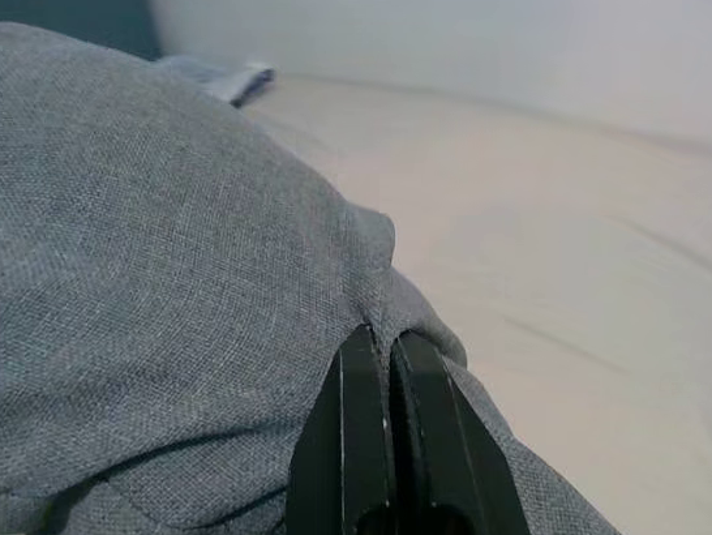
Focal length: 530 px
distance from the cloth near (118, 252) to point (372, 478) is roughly 0.068 metres
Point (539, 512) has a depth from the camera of 0.093 metres.
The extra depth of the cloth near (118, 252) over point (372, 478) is 0.033 metres.
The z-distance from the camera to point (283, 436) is 0.098 metres.
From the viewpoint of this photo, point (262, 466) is 0.094 metres away.
